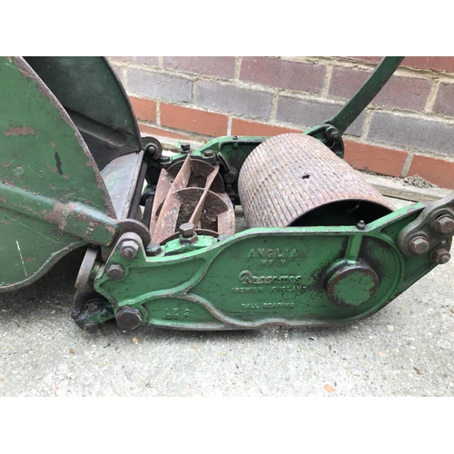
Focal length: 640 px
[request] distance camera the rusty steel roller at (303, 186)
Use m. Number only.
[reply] 0.89
